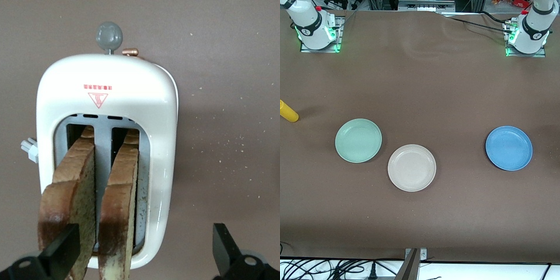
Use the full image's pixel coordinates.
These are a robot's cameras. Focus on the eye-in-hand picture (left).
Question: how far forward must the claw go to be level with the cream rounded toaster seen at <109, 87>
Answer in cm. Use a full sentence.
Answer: The gripper's remaining advance to be level with the cream rounded toaster seen at <109, 87> is 3.1 centimeters.

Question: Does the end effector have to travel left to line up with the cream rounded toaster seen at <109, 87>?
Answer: Yes

